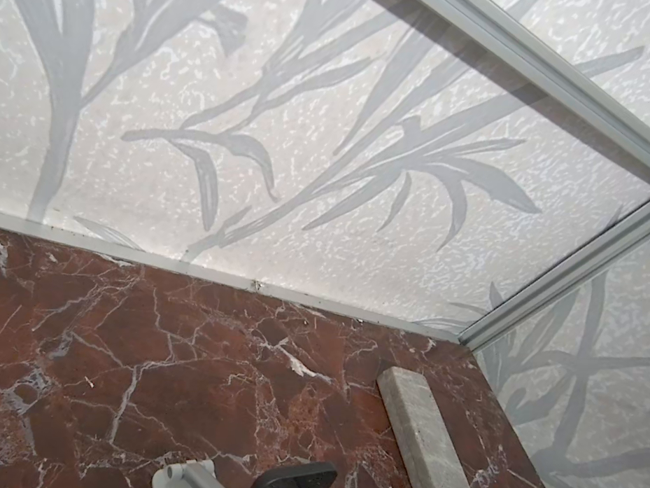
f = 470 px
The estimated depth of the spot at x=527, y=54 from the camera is 533mm.
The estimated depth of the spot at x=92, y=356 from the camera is 417mm.
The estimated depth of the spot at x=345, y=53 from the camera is 502mm.
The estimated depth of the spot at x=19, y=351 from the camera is 368mm.
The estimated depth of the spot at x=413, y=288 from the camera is 849mm.
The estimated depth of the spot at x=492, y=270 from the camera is 885mm.
